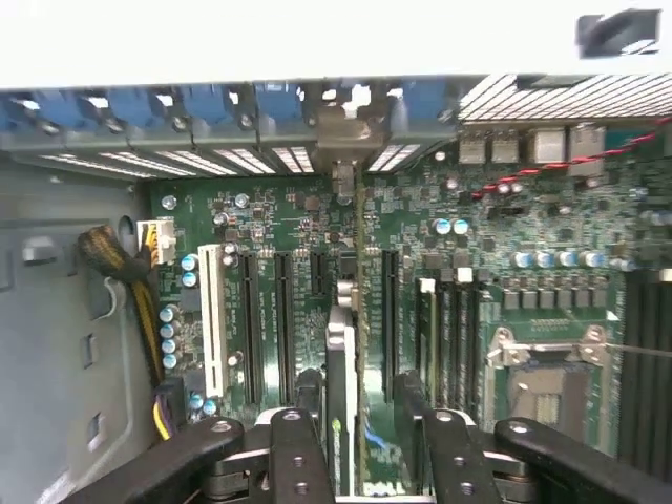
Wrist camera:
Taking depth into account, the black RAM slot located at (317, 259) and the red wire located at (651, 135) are 192 mm apart.
